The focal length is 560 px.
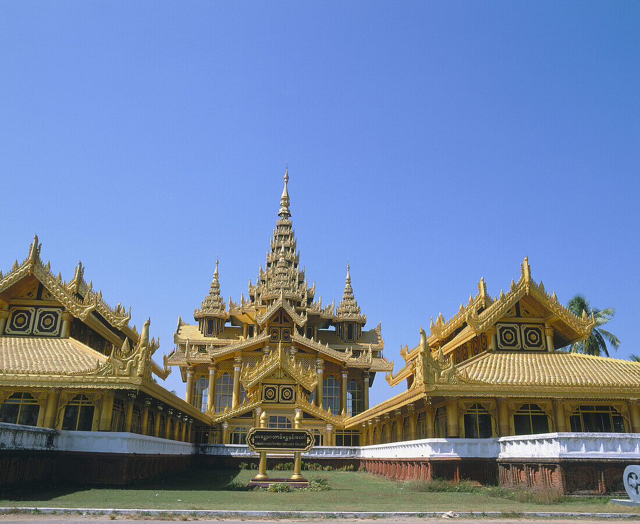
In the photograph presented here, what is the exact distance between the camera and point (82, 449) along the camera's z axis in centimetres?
1725

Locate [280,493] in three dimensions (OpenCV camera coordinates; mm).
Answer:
(-1156, 6817, 16344)

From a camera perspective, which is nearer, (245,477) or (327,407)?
(245,477)

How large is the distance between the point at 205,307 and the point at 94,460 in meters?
30.8

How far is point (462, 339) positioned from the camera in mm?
23844

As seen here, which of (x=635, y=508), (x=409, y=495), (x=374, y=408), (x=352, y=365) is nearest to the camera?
(x=635, y=508)

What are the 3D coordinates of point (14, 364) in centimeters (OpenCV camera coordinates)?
(-1032, 346, 1873)

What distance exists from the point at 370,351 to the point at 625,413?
25.1m

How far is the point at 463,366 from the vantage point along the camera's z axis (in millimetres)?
20906

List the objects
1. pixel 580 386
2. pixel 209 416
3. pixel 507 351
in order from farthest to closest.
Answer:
1. pixel 209 416
2. pixel 507 351
3. pixel 580 386

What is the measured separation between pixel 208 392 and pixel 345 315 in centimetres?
1325

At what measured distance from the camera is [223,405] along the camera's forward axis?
42156 mm

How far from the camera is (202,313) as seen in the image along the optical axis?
156 feet

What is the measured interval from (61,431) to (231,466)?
15568 mm

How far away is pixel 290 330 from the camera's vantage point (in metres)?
42.6

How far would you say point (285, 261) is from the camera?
5172 cm

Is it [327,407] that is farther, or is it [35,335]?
[327,407]

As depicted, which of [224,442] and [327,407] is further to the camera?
[327,407]

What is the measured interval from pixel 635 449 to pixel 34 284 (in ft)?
70.5

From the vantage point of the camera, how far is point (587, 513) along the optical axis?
35.5ft

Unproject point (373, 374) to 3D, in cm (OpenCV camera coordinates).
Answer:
(445, 938, 4638)

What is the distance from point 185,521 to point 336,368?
3364 cm

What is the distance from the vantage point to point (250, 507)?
12094 mm
